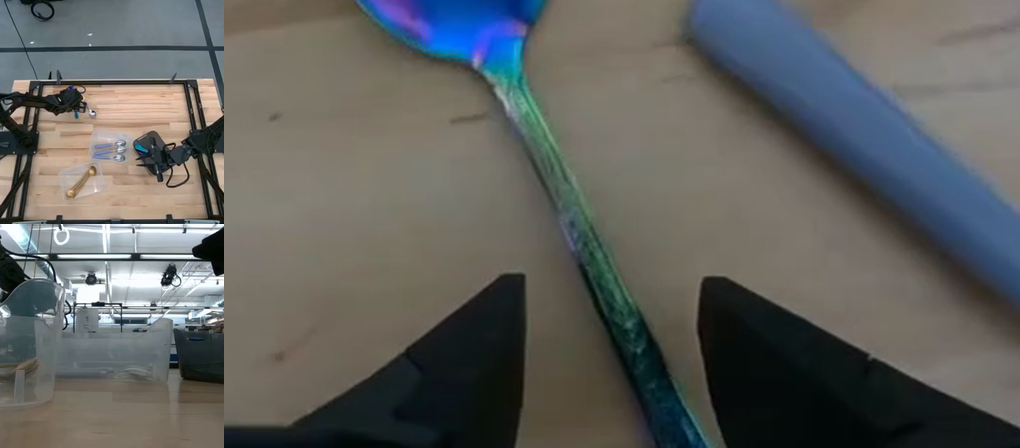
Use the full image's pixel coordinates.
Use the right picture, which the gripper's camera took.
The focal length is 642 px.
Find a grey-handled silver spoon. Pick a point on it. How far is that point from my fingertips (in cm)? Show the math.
Where the fingertips would meet: at (623, 313), depth ≈ 11.0 cm
Grey-handled silver spoon: at (876, 154), depth ≈ 11.3 cm
Ahead = object depth - fingertip depth = 11.3 - 11.0 = 0.3 cm
Right of the fingertips ≈ 4.5 cm
Down from the fingertips ≈ -2.7 cm
Straight-line distance = √(ahead² + right² + down²) = √(0.3² + 4.5² + (-2.7)²) = 5.3 cm
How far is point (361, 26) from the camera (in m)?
0.118
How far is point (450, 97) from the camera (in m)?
0.116
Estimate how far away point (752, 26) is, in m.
0.115
